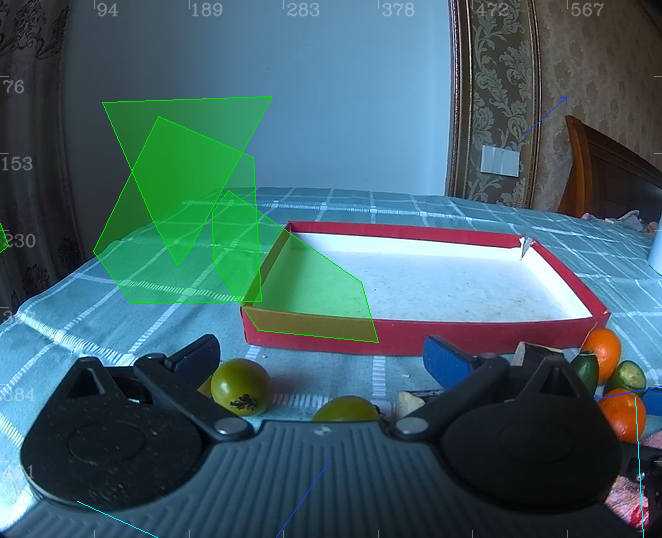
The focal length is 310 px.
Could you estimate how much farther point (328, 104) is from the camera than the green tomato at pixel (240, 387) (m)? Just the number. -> 0.661
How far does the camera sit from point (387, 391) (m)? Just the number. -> 0.180
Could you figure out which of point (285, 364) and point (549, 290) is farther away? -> point (549, 290)
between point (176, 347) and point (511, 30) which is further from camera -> point (511, 30)
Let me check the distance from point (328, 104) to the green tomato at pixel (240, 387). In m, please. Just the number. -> 0.844
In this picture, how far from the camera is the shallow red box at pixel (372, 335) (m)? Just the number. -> 0.197
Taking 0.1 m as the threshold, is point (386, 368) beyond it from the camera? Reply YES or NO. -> YES
